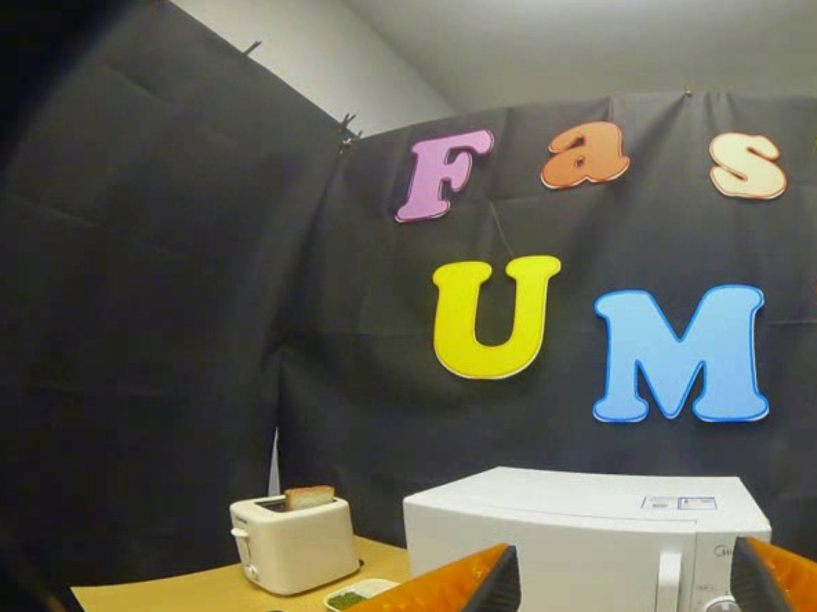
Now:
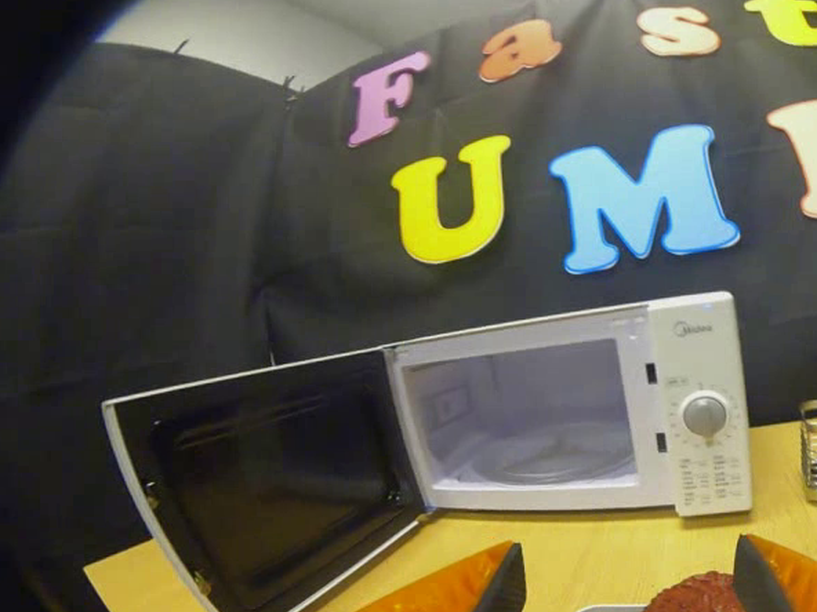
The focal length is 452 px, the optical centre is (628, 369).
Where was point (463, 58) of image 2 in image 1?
[526, 149]
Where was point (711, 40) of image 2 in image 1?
[778, 182]
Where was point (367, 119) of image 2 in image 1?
[420, 195]
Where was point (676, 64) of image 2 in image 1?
[740, 205]
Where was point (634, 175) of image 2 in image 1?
[677, 331]
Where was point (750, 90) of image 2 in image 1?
[805, 247]
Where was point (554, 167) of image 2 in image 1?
[599, 304]
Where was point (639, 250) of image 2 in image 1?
[669, 410]
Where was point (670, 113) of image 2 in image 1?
[723, 263]
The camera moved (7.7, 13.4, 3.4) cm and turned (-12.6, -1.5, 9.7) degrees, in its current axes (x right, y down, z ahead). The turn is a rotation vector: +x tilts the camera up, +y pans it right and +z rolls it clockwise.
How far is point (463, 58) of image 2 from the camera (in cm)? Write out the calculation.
Same point in image 1: (526, 149)
Lens distortion: too large to triangulate
Depth by eye ≈ 87.1 cm
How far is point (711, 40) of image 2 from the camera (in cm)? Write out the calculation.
Same point in image 1: (778, 182)
Lens distortion: too large to triangulate
Depth by eye ≈ 75.2 cm
